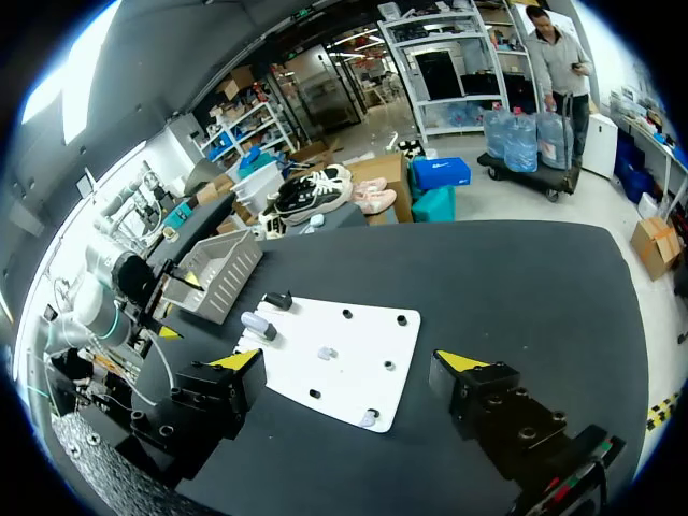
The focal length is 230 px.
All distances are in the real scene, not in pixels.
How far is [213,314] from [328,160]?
253.6 centimetres

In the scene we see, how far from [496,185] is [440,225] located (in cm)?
167.7

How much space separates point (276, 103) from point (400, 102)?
2.81 meters

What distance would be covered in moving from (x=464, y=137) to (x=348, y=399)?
10.464 ft

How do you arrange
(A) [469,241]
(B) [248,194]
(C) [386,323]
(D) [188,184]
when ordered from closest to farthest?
(C) [386,323], (A) [469,241], (B) [248,194], (D) [188,184]

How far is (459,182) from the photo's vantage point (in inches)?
45.29

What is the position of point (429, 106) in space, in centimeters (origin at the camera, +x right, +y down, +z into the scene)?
(104.9, -212.4, 225.6)

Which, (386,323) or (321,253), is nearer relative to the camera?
(386,323)

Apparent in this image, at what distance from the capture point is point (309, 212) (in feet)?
2.63

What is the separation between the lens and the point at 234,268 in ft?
1.56

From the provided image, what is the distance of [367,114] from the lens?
4.41m

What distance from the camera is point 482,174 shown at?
1.68m

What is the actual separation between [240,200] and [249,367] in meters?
1.90

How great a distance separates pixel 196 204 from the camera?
7.012ft

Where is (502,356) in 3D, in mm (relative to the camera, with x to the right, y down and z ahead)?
(176, 99, 202)

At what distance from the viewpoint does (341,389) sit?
25.0 centimetres

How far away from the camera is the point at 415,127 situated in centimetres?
294.5

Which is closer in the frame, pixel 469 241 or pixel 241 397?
pixel 241 397

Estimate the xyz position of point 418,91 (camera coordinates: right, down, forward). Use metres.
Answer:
(0.885, -2.257, 2.117)

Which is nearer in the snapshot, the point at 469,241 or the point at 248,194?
the point at 469,241

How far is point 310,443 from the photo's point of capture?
219 mm

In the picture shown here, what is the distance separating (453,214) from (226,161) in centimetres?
433.0

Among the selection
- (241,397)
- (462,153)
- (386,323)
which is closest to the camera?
(241,397)
